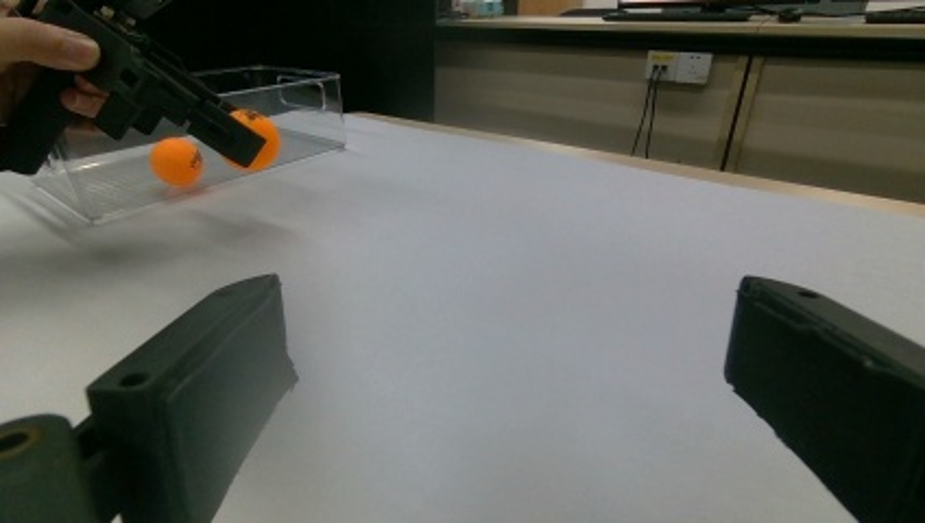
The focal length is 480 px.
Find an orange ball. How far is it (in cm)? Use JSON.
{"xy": [175, 157], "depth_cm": 38.3}
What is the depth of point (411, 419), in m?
0.189
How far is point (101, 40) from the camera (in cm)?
25.5
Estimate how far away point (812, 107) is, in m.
1.226
